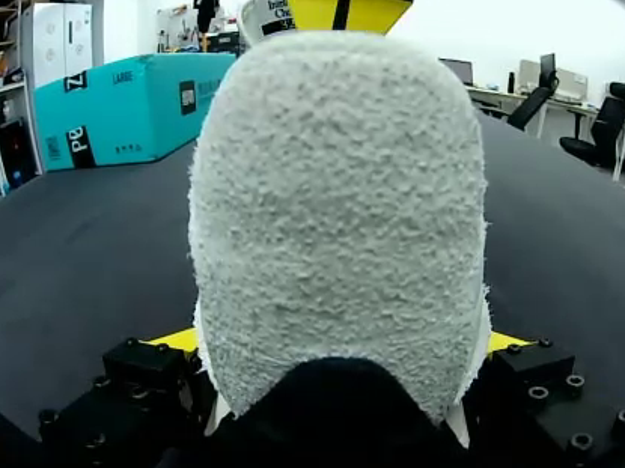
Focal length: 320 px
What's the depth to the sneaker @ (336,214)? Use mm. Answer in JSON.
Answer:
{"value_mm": 54}
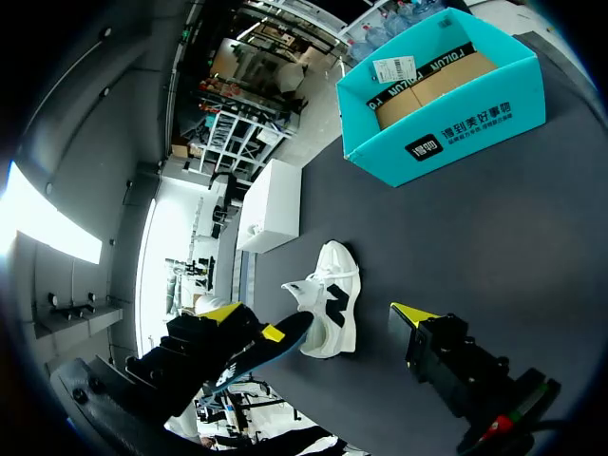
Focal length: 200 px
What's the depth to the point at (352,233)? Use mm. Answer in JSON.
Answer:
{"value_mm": 509}
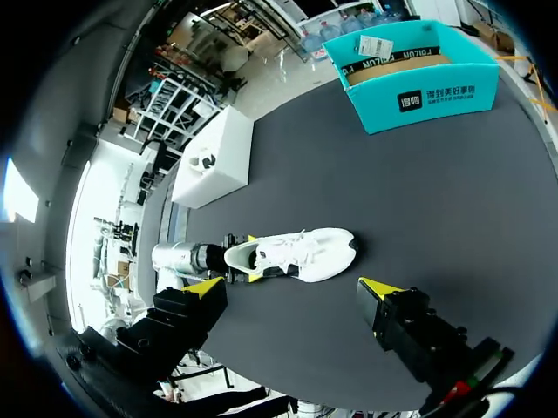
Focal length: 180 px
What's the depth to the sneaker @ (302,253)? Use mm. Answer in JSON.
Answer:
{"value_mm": 334}
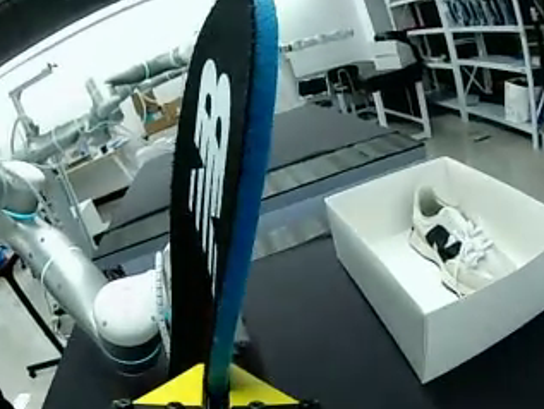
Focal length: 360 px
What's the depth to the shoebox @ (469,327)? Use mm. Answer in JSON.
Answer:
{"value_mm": 396}
